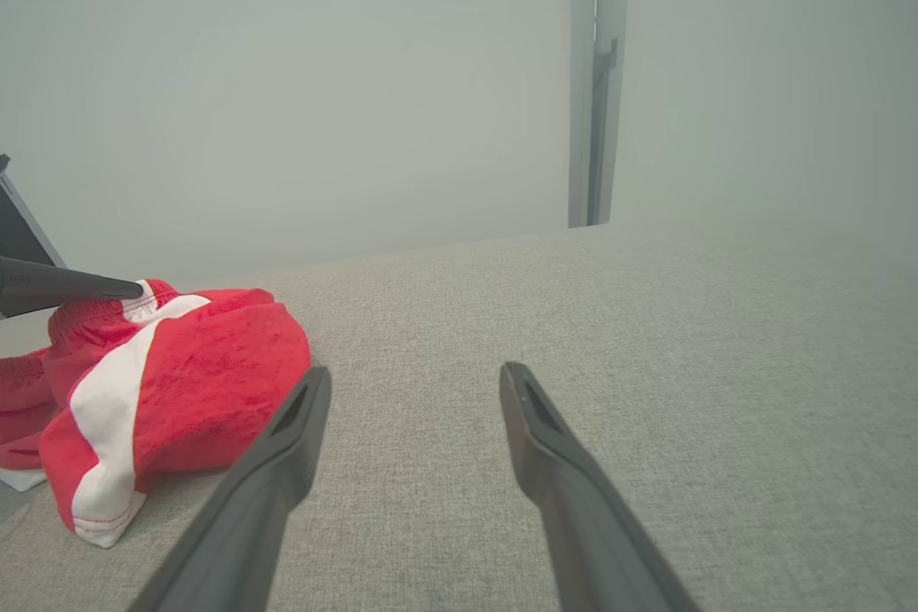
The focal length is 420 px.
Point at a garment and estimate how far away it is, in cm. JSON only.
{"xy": [166, 372], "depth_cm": 19.3}
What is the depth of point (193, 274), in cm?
78.6
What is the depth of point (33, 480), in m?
0.231
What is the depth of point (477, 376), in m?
0.237
